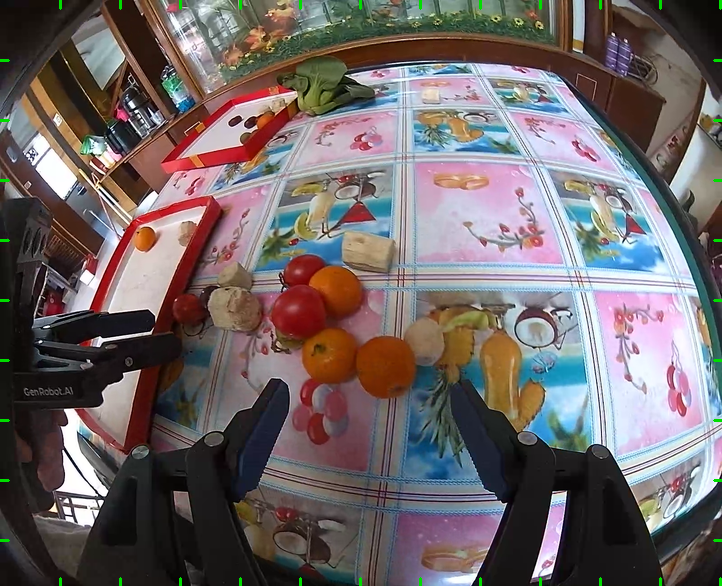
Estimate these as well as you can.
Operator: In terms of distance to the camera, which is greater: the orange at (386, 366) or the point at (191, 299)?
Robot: Probably the point at (191, 299).
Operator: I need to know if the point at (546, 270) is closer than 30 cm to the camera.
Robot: Yes.
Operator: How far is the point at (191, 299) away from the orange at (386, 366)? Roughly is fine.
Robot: ~19 cm
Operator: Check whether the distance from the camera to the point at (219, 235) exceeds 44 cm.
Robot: No.
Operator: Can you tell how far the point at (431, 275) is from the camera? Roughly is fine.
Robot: The point at (431, 275) sits about 20 cm away.
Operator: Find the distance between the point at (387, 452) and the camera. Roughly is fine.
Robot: That's 15 cm.
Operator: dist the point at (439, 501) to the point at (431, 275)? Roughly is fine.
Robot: Close to 15 cm.
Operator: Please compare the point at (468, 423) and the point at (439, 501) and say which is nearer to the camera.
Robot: I'd say the point at (468, 423).
